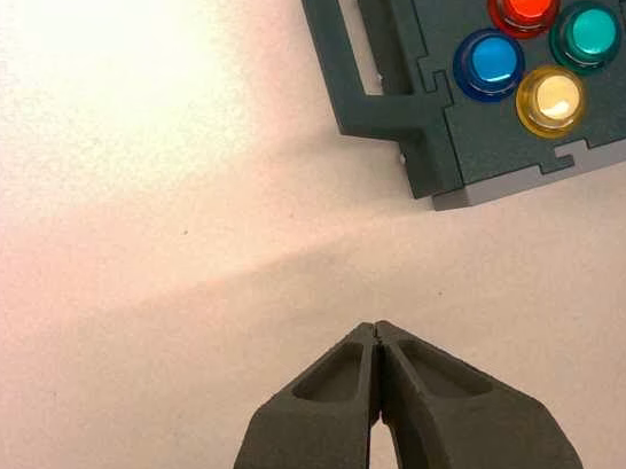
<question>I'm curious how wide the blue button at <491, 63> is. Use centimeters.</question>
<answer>3.1 cm.</answer>
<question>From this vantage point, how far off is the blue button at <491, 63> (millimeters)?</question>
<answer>217 mm.</answer>
